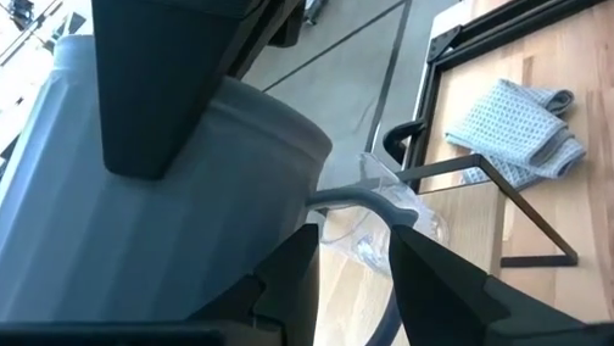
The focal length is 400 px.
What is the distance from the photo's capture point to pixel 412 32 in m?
2.646

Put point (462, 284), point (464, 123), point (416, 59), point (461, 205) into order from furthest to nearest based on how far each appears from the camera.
point (416, 59) > point (464, 123) > point (461, 205) > point (462, 284)

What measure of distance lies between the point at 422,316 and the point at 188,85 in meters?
0.065

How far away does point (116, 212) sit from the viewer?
8.1cm

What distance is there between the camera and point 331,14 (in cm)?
417.7

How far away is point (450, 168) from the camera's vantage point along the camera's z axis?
0.954ft

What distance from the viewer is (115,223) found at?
3.18 inches

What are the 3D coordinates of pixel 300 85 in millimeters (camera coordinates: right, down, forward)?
(-60, -819, 3716)

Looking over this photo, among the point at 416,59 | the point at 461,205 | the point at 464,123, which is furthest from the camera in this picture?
the point at 416,59

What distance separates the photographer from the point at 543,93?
46.9 cm

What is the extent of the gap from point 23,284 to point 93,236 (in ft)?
0.055

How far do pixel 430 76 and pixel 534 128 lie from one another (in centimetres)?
27.4

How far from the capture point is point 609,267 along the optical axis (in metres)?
0.336

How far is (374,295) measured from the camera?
320mm

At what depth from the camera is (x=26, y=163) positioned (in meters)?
0.086

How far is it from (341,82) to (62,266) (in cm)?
309.9

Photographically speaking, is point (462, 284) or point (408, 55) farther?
point (408, 55)

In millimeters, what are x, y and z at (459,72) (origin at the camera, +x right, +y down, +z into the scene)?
(251, -165, 638)

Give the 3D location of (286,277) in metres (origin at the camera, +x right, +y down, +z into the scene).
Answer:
(-0.004, 0.019, 0.073)

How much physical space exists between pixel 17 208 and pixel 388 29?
313.3 cm

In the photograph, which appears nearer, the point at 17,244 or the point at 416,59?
the point at 17,244

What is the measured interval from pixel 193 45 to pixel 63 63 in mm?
35
